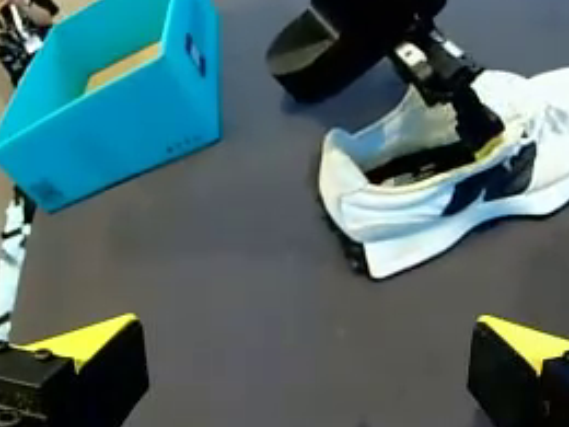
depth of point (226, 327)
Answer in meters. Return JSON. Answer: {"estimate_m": 0.415}
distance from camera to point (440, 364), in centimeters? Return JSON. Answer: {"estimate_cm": 32.3}
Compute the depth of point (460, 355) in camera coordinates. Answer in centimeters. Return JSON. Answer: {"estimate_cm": 32.0}
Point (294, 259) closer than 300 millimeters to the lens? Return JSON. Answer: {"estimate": false}
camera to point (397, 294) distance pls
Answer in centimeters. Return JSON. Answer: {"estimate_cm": 37.0}
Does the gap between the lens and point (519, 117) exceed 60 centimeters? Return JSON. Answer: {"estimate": false}
